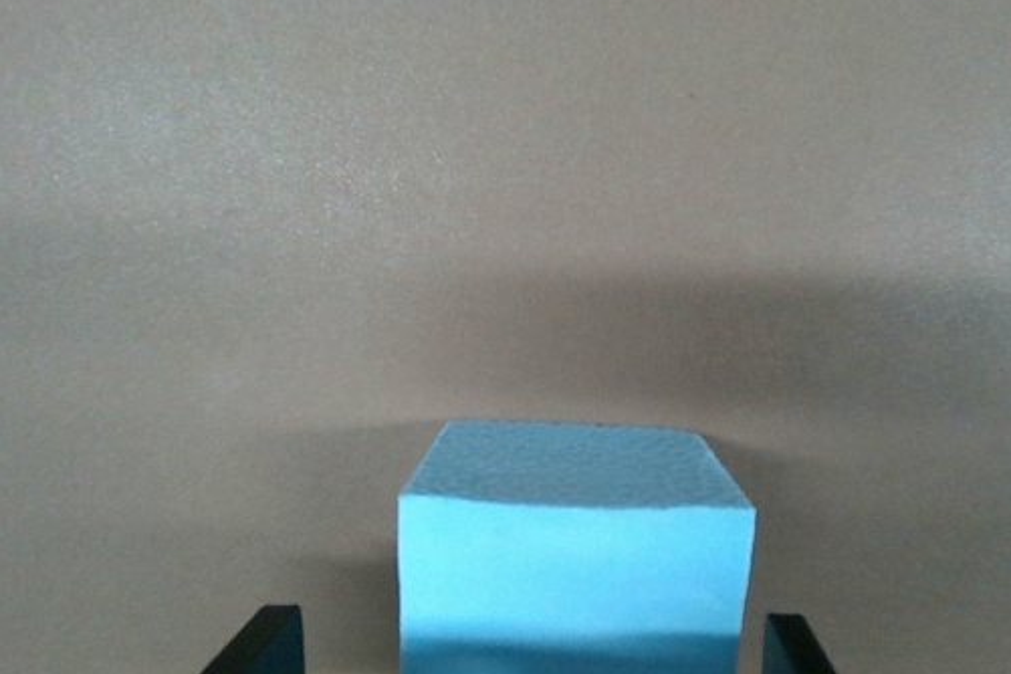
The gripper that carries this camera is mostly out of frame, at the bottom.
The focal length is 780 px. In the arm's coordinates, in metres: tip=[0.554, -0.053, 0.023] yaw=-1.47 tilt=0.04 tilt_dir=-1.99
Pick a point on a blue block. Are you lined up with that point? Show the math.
Blue block: at (574, 557)
Spot straight below the gripper: (534, 659)
Error right in the picture ≈ 0.008 m
Error up in the picture ≈ 0.036 m
Picture right, in the arm's axes = (cos(yaw), sin(yaw)) = (cos(-1.47), sin(-1.47)) = (0.101, -0.995)
Picture up, in the arm's axes = (-sin(yaw), cos(yaw)) = (0.995, 0.101)
Move = error right · picture right + error up · picture up = 0.008 · (0.101, -0.995) + 0.036 · (0.995, 0.101) = (0.037, -0.004) m
Target = tip + move = (0.554, -0.053) + (0.037, -0.004) = (0.591, -0.057) m
Length of the move = √(0.037² + (-0.004)²) = 0.037 m
Lined up (within 0.02 m)? 0.037 ≥ 0.02, so no
